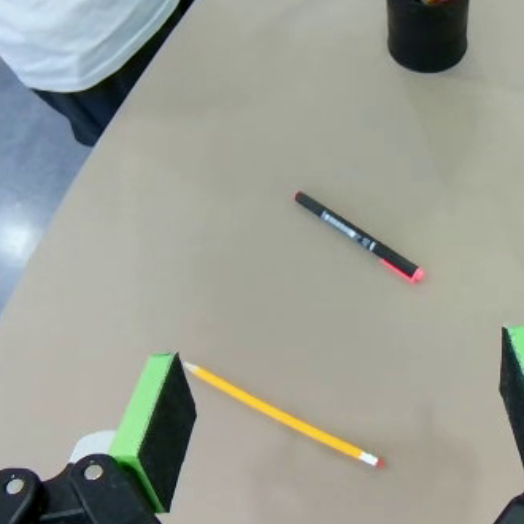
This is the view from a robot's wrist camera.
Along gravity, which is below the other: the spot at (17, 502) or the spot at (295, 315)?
the spot at (295, 315)
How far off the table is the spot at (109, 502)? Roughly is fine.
~15in
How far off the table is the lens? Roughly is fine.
~18in
